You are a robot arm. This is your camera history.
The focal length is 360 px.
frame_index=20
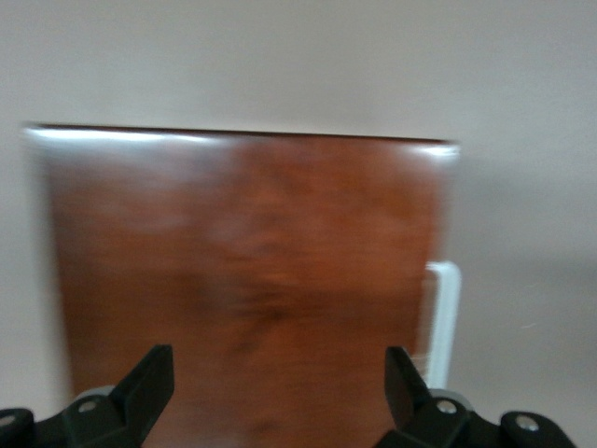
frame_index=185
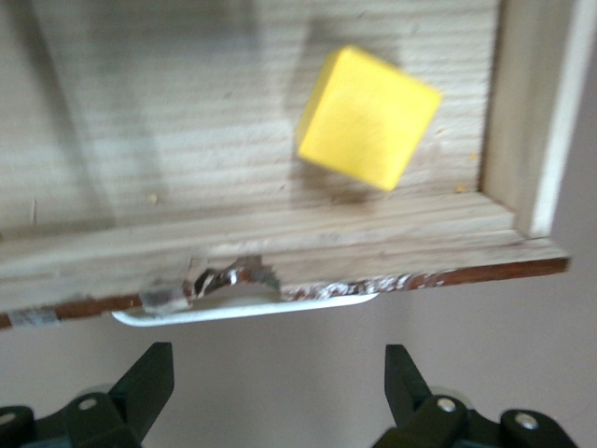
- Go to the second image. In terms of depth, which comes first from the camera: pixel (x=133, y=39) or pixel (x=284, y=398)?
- Going with pixel (x=133, y=39).
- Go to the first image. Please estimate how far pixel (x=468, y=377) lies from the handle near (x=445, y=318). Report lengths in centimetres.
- I get 9.3 cm.
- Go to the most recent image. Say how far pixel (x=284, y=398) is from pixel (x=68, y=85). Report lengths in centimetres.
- They're about 36.8 cm apart.
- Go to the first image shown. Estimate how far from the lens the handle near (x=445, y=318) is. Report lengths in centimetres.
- The camera is 45.9 cm from the handle near (x=445, y=318).
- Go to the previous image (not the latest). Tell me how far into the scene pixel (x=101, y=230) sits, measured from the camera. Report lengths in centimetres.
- That's 23.2 cm.
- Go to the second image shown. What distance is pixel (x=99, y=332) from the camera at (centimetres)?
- That's 37.5 cm.
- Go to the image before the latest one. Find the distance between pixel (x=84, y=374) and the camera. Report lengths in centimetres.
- 25.7 cm, roughly.
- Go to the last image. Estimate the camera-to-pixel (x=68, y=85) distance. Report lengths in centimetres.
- 24.3 cm from the camera.
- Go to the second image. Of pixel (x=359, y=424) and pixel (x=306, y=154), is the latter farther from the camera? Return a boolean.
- false
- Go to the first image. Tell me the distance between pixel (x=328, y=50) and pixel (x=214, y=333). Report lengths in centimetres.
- roughly 32.1 cm
